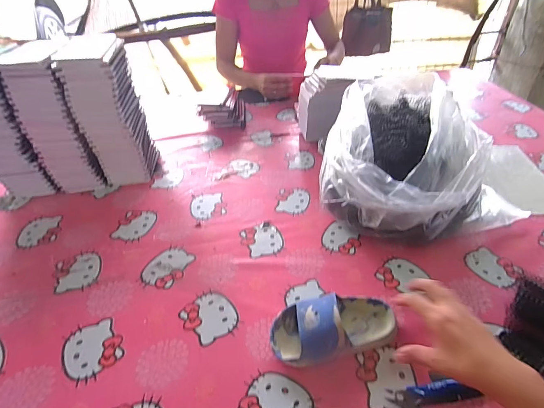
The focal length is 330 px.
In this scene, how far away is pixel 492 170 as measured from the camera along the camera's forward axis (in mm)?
790

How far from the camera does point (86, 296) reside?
56.5 centimetres

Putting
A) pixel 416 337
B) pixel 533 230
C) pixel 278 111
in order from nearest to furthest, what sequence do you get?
pixel 416 337
pixel 533 230
pixel 278 111

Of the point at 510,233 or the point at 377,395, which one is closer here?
the point at 377,395

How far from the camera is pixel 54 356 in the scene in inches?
19.40

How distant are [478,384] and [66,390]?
0.493 meters

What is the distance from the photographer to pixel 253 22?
1.230 m

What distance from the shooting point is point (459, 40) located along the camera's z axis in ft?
5.949

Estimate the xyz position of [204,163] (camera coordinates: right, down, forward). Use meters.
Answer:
(-0.167, -0.103, 0.828)

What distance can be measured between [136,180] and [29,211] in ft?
0.714

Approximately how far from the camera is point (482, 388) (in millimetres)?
326

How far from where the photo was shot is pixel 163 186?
30.25 inches

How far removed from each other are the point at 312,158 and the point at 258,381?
0.522m

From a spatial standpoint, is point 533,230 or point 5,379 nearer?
point 5,379

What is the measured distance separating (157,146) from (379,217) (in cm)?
61.1

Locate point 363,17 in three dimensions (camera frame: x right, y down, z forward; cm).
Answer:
(45.7, -93.4, 156.0)

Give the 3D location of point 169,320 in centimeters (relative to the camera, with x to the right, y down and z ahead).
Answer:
(-15.2, 17.4, 51.9)

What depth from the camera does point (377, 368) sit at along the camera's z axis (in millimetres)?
444

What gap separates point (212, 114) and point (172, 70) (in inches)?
35.28

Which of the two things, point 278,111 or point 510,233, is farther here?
point 278,111

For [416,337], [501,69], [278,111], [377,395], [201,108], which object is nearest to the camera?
[377,395]

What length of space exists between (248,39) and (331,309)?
115.3 cm

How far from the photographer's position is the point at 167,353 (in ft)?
1.586
